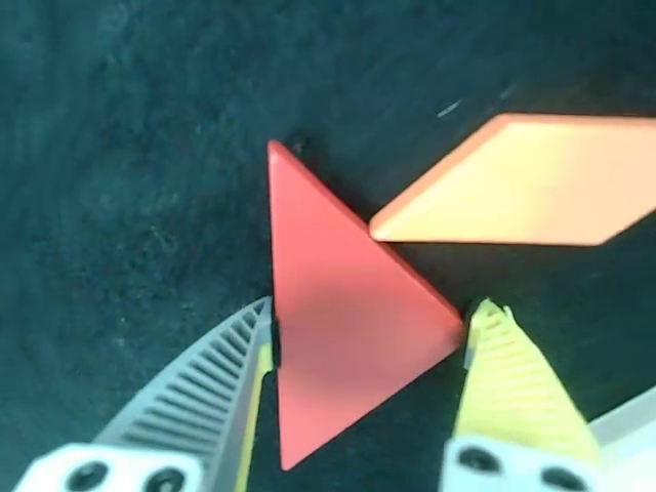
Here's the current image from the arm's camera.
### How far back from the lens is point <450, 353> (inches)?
4.7 inches

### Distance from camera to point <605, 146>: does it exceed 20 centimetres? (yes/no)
No

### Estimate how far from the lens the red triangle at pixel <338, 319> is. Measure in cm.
11.6 centimetres

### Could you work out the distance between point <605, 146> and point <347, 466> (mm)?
121 millimetres

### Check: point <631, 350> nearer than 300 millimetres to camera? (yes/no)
Yes

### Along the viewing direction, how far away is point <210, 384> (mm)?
93 millimetres

